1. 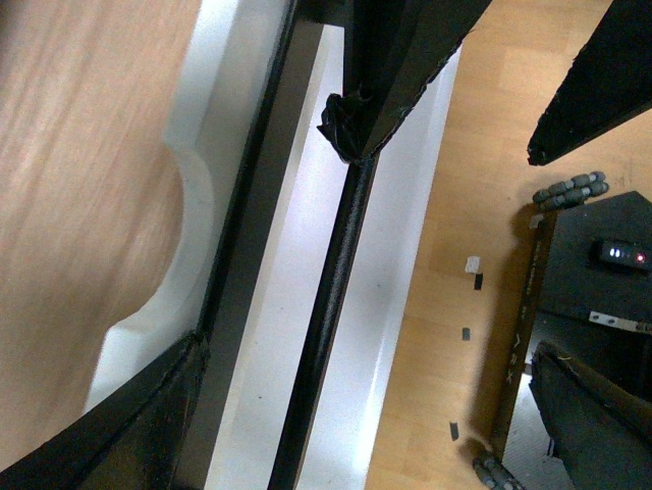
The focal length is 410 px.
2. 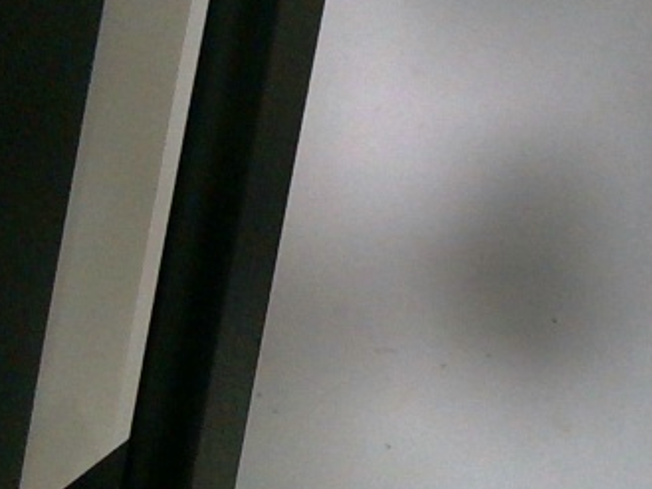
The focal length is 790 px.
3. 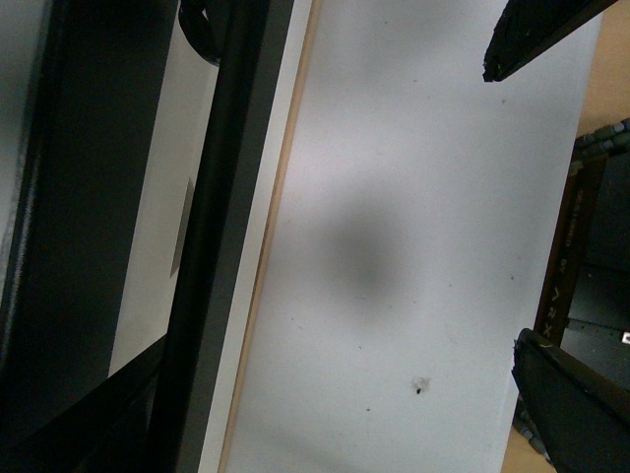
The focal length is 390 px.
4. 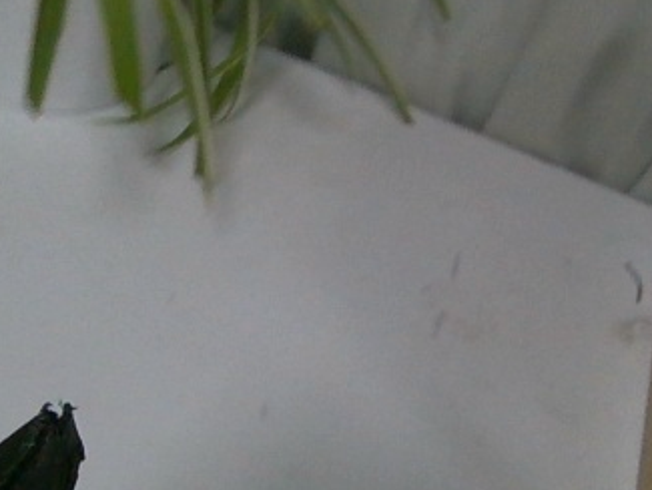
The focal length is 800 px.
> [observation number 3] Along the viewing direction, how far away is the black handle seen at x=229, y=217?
7.0 cm
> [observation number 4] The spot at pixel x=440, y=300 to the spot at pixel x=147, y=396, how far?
18.6 cm
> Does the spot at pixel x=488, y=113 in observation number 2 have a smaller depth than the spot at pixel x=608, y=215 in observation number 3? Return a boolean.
True
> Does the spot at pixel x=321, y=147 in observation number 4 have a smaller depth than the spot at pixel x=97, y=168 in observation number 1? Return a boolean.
False
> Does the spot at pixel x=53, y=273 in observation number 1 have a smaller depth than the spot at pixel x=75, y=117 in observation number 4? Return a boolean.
True
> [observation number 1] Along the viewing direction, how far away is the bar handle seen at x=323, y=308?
11.6 cm
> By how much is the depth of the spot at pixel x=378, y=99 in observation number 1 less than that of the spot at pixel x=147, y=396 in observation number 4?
30.7 cm
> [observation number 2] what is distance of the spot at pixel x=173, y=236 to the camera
7.4 cm
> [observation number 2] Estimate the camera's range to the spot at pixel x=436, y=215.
23.4 cm
